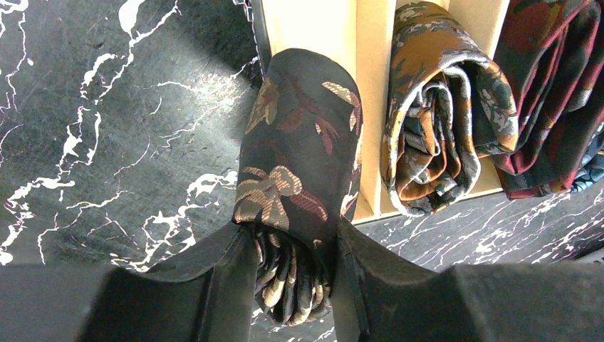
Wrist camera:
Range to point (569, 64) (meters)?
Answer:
around 0.167 meters
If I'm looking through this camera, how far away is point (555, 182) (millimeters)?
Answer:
around 190 millimeters
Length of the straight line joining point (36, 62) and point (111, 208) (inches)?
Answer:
around 4.5 inches
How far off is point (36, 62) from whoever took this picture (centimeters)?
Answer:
around 17.1 centimeters
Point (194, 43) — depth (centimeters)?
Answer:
around 18.0 centimeters
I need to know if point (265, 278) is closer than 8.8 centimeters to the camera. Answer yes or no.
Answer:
no
